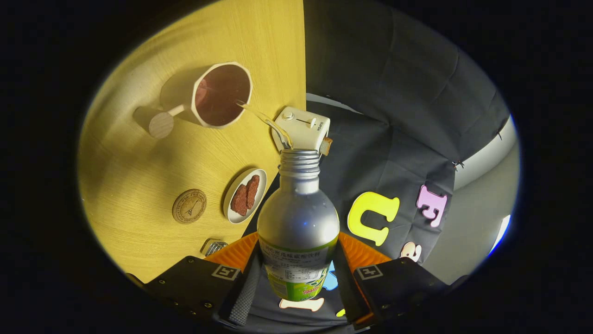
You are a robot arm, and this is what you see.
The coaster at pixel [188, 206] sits 21.5 cm from the camera.
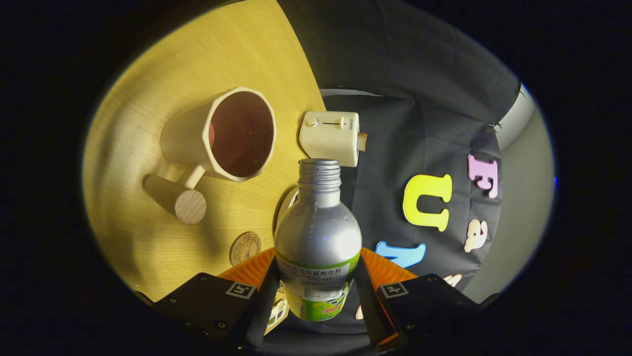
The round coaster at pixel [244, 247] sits 23.2 cm from the camera.
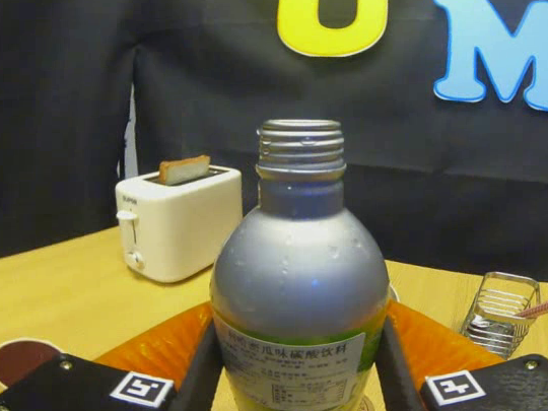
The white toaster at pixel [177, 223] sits 45.5 cm from the camera.
